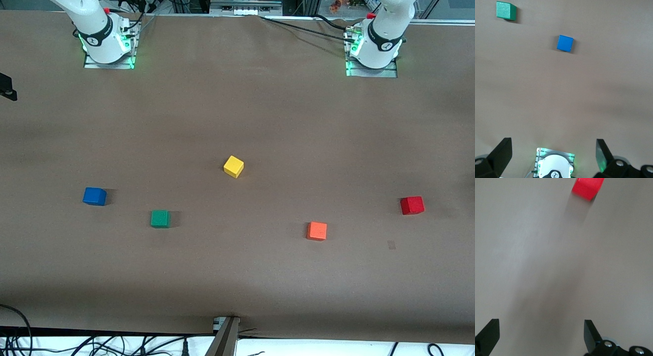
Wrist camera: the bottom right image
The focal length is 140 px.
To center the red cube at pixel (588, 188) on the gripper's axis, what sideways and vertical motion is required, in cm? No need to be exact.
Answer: 9 cm to the right and 21 cm up.
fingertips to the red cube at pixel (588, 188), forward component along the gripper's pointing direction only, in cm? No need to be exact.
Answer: 15 cm or so.
